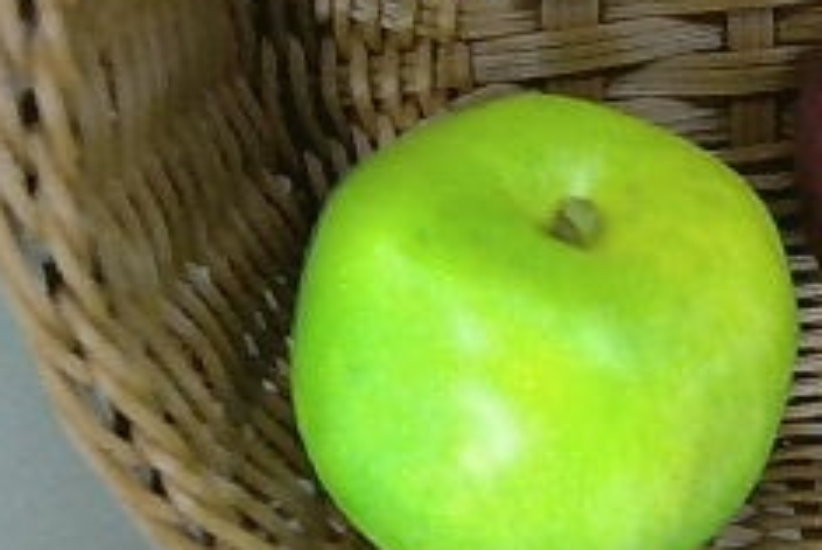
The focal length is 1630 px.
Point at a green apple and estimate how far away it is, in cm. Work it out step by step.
Location: (543, 338)
Edge pixels: (298, 291), (780, 412)
Span in pixels = sqrt((780 - 298)**2 + (412 - 291)**2) = 497 px
Actual span ~ 7.9 cm
Depth = focal length * actual span / span in pixels = 1630 * 7.9 / 497 = 25.9 cm
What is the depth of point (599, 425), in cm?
24.5
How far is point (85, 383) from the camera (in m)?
0.253
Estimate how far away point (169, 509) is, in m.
0.261
